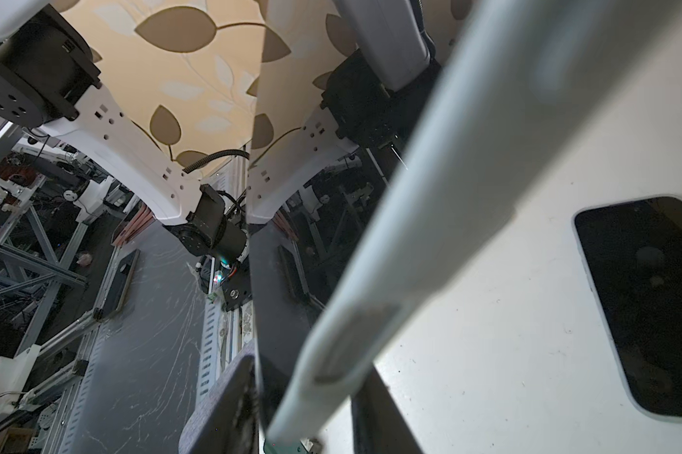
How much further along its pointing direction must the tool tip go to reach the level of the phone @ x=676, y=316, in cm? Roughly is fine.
10
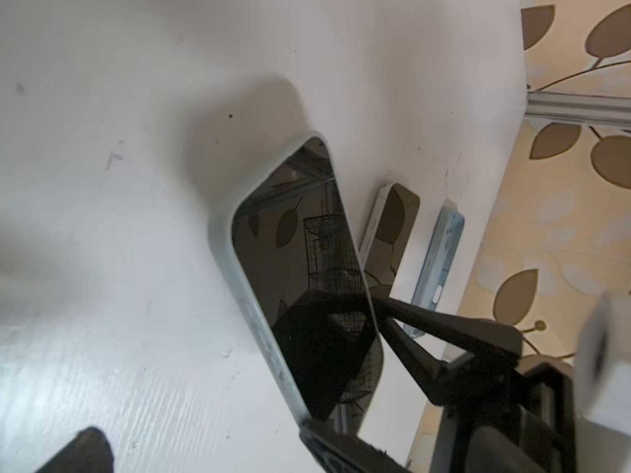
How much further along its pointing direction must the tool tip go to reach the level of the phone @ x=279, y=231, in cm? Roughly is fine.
6
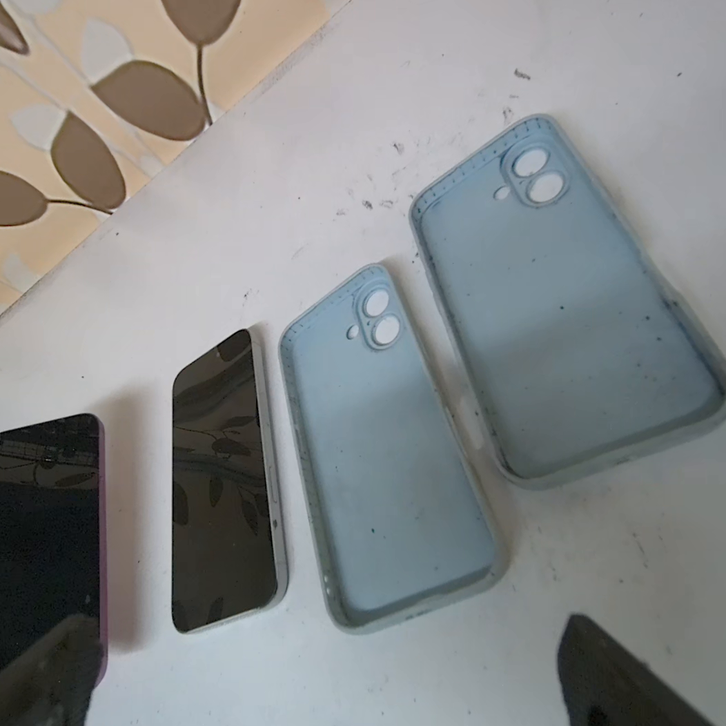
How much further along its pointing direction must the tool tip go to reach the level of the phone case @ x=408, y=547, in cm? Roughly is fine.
7
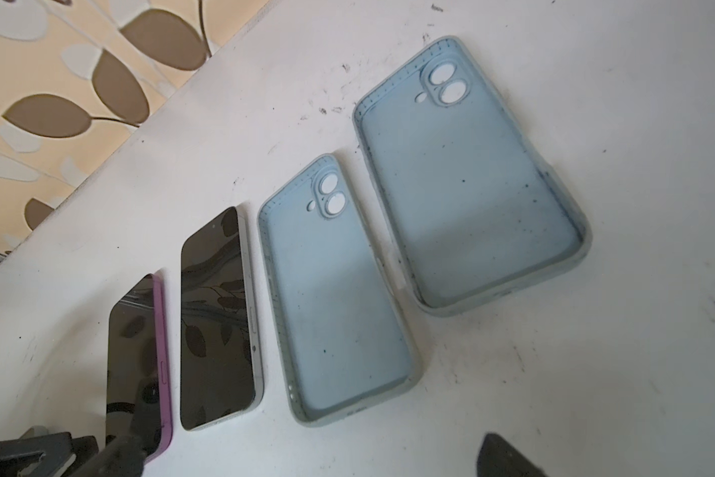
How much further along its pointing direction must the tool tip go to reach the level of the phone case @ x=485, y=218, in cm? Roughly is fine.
9
